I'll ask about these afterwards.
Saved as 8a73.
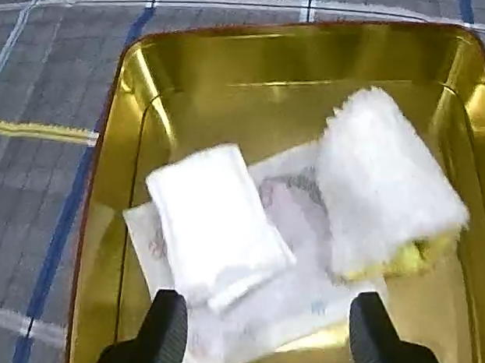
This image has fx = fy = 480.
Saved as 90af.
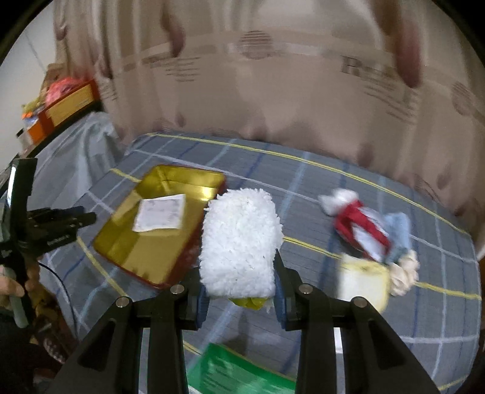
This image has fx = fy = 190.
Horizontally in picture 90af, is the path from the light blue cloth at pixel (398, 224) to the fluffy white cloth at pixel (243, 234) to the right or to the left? left
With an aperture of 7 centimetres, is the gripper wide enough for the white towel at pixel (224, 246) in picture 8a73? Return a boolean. true
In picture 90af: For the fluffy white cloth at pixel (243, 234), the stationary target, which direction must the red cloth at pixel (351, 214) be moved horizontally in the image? left
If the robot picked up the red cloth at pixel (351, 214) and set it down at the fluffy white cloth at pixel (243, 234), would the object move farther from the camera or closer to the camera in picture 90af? closer
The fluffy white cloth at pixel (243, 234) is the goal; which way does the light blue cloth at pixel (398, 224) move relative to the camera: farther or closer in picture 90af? closer
